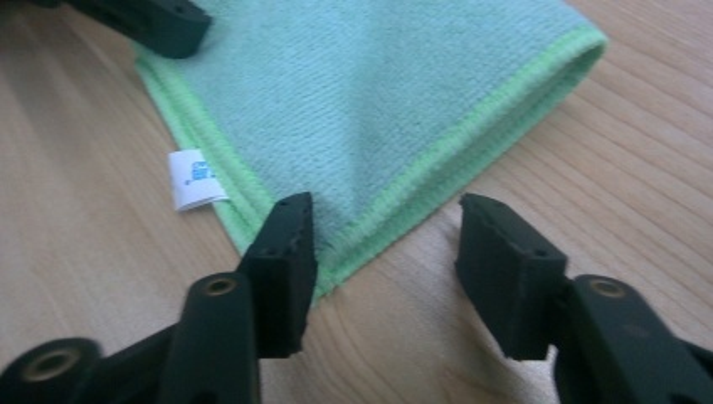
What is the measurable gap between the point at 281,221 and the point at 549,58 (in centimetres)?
8.5

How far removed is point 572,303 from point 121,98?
174 mm

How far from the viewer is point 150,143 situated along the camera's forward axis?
14.1cm

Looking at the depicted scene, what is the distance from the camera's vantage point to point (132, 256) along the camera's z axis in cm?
12.3

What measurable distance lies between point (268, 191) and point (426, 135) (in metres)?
0.05

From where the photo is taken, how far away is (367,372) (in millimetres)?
101

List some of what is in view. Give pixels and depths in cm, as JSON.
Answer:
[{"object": "white label", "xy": [197, 179], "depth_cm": 12.7}]

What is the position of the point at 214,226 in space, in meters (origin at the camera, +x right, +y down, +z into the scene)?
(-0.048, 0.008, 0.124)

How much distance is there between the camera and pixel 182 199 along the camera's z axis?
0.404ft

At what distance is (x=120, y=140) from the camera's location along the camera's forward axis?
0.14 metres

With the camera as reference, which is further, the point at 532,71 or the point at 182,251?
the point at 182,251

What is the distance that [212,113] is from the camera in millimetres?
138

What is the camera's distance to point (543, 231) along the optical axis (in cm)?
11.0

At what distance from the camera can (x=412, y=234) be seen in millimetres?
115

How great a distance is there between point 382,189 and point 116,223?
9.6 centimetres

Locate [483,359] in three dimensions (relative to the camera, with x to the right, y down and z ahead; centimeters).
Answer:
(3.5, 4.3, 9.9)

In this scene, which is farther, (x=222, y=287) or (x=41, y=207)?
(x=41, y=207)

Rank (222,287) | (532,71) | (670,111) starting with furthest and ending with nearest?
(670,111), (532,71), (222,287)
